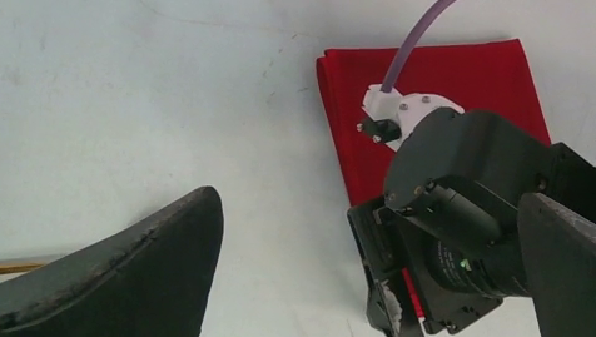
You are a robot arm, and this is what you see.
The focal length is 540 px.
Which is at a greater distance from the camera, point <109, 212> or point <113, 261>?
Point <109, 212>.
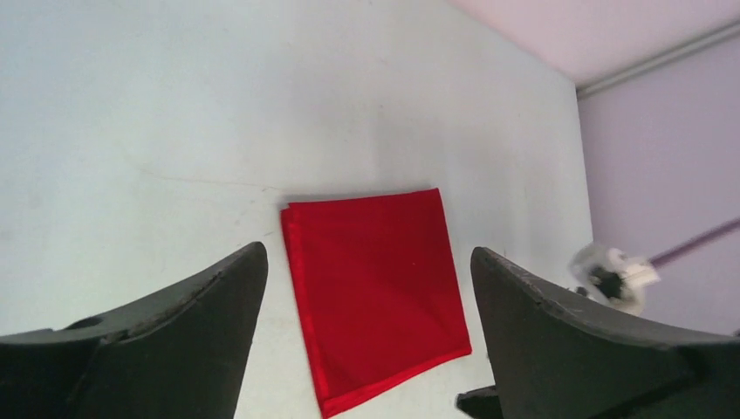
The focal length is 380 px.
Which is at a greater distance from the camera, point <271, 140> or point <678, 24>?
Point <678, 24>.
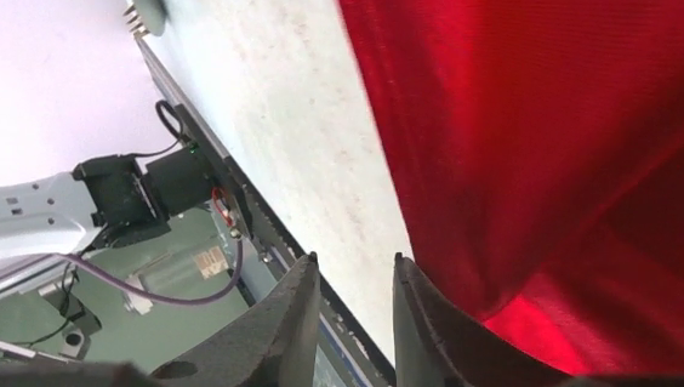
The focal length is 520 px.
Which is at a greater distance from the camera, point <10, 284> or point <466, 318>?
Point <10, 284>.
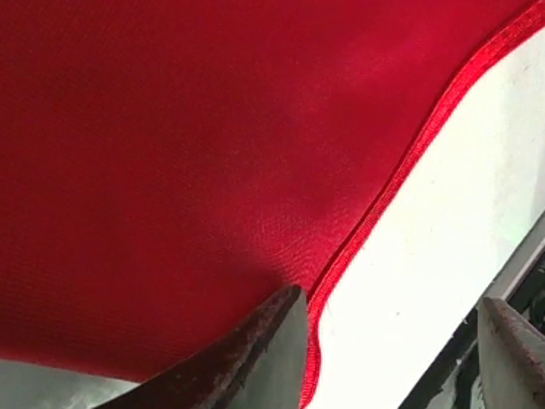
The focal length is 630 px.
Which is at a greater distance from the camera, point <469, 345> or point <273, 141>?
Point <469, 345>.
